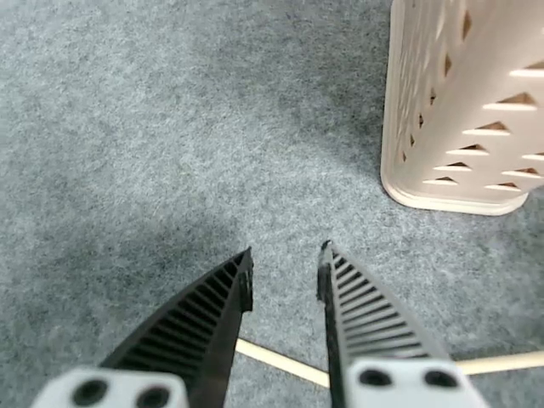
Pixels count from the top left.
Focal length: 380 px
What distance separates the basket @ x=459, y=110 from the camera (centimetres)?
about 11.6 cm

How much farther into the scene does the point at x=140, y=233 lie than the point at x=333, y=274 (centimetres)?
about 9.5 cm

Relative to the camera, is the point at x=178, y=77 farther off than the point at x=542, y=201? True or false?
true

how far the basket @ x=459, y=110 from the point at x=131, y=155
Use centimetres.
about 17.3 cm

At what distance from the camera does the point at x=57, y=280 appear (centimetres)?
about 20.3 cm

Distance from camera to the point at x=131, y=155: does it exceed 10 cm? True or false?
true

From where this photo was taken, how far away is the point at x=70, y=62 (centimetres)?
about 24.6 cm

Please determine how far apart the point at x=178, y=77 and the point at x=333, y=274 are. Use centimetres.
about 17.4 cm

